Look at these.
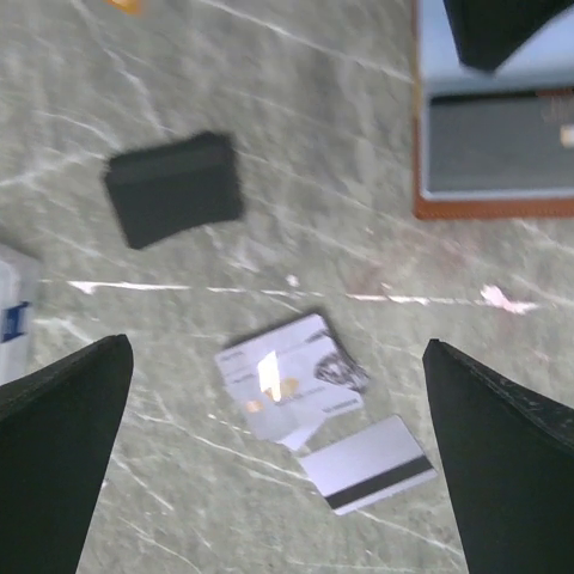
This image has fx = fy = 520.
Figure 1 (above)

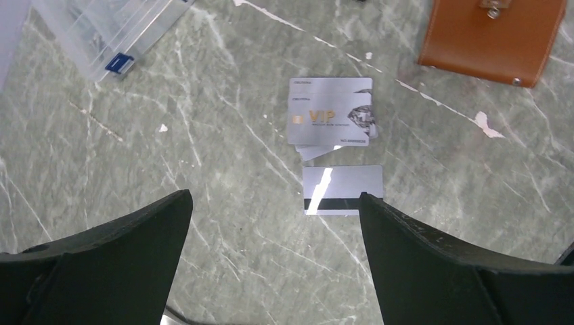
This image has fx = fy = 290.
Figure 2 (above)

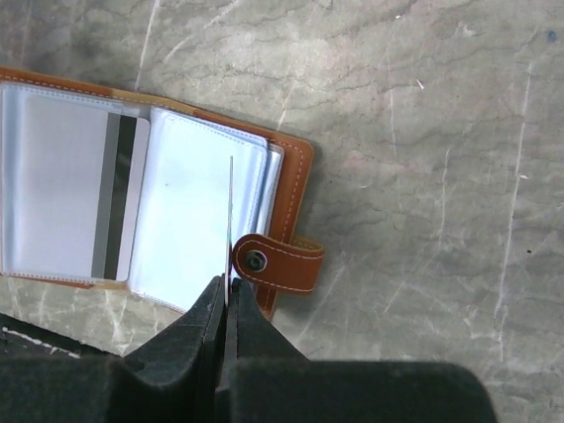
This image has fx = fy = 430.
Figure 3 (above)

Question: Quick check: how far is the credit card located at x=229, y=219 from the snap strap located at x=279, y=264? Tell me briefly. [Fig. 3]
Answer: 3.6 cm

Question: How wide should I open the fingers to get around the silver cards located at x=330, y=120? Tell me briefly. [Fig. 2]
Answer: roughly 5.4 cm

